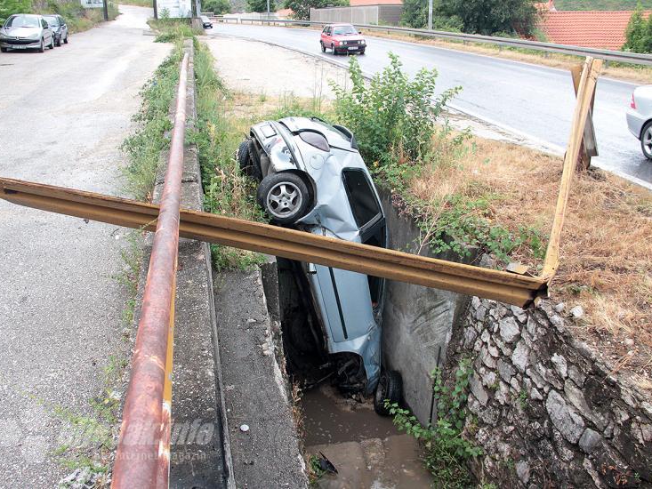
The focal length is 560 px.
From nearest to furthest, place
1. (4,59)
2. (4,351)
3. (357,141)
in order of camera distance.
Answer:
(4,351)
(357,141)
(4,59)

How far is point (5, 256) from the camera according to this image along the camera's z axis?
4675 mm

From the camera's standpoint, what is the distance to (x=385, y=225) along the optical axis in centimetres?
662

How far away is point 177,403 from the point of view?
2568mm

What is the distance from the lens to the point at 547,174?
6849mm

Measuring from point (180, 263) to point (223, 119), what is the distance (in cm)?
578

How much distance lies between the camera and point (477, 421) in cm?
508

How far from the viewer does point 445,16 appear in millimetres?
45871

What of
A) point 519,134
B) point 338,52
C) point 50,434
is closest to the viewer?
point 50,434

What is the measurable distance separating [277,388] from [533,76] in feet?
54.7

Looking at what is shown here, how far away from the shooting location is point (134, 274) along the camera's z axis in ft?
14.2

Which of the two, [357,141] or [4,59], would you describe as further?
[4,59]

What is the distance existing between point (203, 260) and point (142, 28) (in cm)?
4150

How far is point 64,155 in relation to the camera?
749 cm

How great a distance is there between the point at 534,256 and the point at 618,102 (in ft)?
34.2

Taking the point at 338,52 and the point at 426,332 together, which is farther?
the point at 338,52

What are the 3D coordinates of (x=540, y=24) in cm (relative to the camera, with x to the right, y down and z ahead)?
(1706, -1752, 4434)

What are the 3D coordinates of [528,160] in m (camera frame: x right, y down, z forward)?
(2.77, -1.15, 7.61)

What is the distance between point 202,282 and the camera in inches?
141

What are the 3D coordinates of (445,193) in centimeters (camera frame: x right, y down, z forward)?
(131, -56, 611)

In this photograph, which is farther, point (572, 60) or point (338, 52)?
point (338, 52)

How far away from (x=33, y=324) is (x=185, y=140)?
3.08m

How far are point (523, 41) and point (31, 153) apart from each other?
21421 mm
